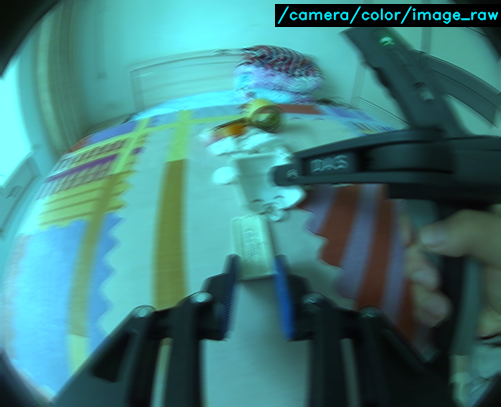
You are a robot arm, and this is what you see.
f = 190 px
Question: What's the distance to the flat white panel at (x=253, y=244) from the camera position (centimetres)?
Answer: 14.2

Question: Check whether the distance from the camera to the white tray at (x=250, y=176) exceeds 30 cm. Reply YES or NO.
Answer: NO.

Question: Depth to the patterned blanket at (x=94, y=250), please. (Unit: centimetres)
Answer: 12.5

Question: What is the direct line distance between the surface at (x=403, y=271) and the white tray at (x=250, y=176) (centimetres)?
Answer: 16.8

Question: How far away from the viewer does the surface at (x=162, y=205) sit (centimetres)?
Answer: 16.5

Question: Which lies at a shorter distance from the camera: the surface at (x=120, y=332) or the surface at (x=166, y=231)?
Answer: surface at (x=120, y=332)

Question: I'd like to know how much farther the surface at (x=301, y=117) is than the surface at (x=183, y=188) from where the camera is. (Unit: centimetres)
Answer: 14.6

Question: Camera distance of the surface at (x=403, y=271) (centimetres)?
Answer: 12.5

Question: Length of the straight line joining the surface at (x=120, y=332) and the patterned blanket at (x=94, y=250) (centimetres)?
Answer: 12.2

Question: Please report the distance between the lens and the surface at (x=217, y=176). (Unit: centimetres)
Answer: 18.4

